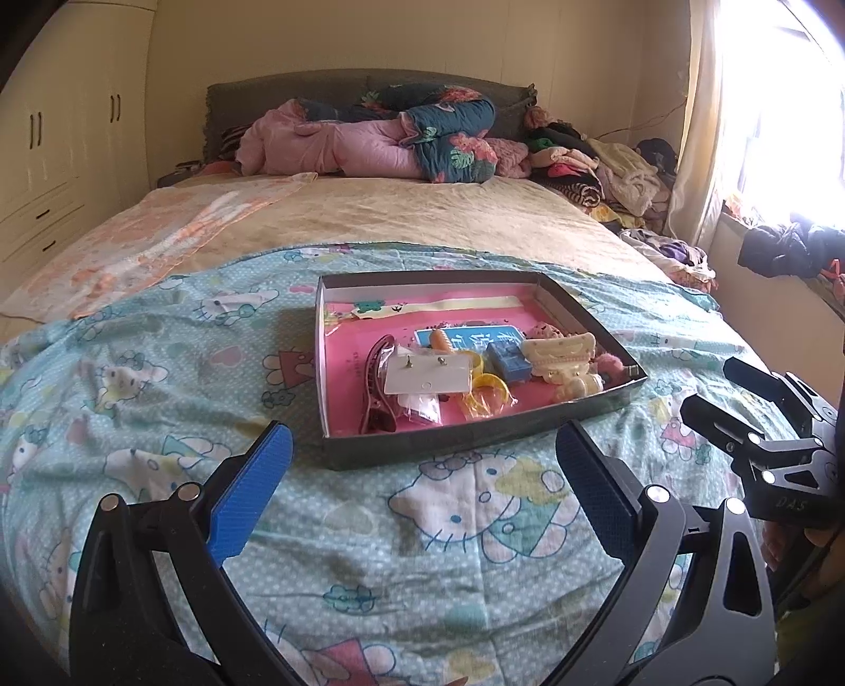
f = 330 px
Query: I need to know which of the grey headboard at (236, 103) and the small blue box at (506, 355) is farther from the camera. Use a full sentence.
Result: In this photo, of the grey headboard at (236, 103) and the small blue box at (506, 355), the more distant one is the grey headboard.
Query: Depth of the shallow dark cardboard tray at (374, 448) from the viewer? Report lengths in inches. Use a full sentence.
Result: The distance between the lens and the shallow dark cardboard tray at (374, 448) is 7.9 inches.
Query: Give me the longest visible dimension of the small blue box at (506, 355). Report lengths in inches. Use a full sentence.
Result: At its longest, the small blue box at (506, 355) measures roughly 1.8 inches.
